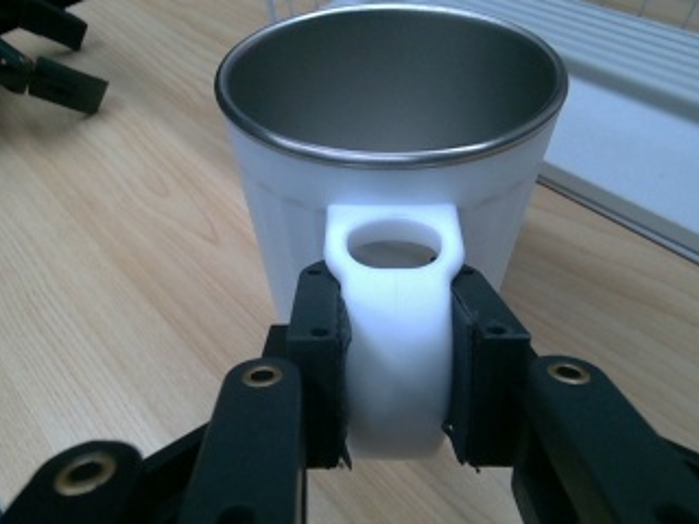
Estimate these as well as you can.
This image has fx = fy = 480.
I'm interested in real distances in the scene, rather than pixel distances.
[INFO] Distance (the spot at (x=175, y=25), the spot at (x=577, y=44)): 293 mm
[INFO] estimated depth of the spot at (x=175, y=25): 371 mm
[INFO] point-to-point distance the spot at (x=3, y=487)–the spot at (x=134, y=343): 66 mm
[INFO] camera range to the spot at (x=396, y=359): 79 mm
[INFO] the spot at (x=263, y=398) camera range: 62 mm
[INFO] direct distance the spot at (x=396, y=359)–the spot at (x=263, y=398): 26 mm
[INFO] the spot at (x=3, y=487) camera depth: 170 mm
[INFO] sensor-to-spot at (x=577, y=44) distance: 284 mm
